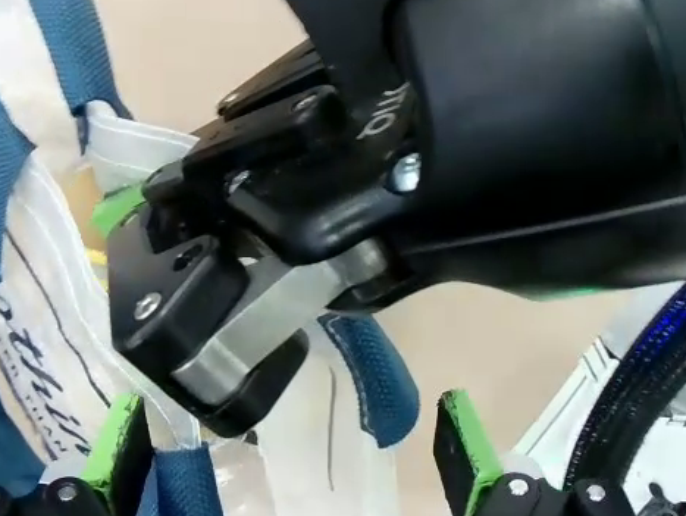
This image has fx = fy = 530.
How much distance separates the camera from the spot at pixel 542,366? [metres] 0.532 metres.
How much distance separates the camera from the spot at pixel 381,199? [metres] 0.075 metres.
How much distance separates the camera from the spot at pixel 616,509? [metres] 0.091 metres.
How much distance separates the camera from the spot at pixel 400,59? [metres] 0.067 metres.
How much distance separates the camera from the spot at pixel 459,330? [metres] 0.490 metres.
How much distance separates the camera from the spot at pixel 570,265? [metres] 0.068 metres.
